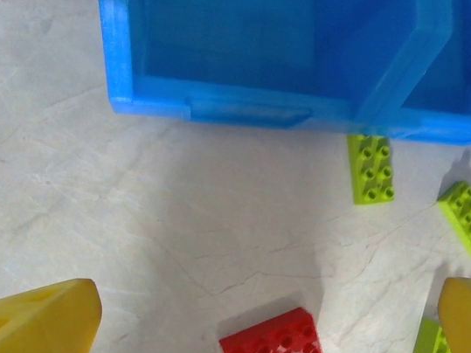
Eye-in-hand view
Prompt: Which way should the camera pan to push the green brick seen at 371,169 out of the frame as quickly as possible: left or right?
Response: left

Prompt: If this photo were rotated 90 degrees clockwise, would the green brick seen at 371,169 end up below or above the red brick seen at 271,344?
Response: below

Prompt: If this picture were rotated 90 degrees clockwise, which of the red brick seen at 271,344 or the green brick seen at 371,169 would be further left?
Response: the red brick

Prompt: If the photo is rotated 90 degrees clockwise, which ends up farther left: the red brick seen at 271,344 or the green brick seen at 371,169?
Response: the red brick

